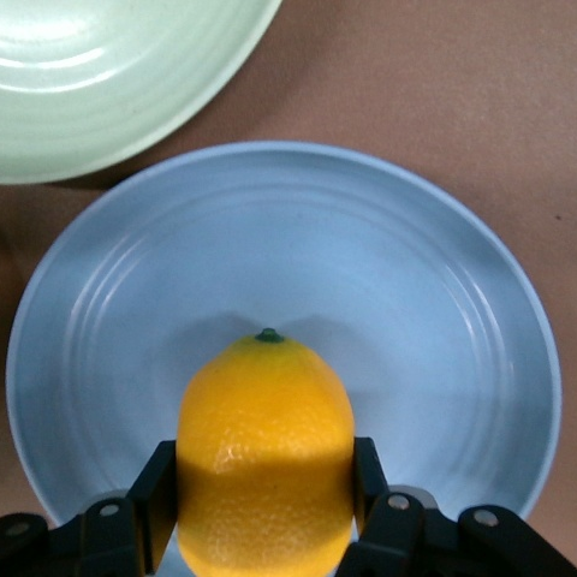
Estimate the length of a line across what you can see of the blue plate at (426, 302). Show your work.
Actual size ≈ 18.2 cm
Edges: (11, 334), (551, 327)
Size in the image = √((551 - 11)² + (334 - 327)²) = 540 px
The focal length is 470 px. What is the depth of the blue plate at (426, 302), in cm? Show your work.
Distance = focal length · actual size / size in the image = 470 · 18.2 / 540 = 15.8 cm
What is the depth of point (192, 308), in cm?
17.6
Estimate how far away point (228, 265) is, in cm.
17.0
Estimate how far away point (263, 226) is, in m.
0.16
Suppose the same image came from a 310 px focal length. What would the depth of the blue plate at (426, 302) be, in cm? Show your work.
Distance = focal length · actual size / size in the image = 310 · 18.2 / 540 = 10.4 cm
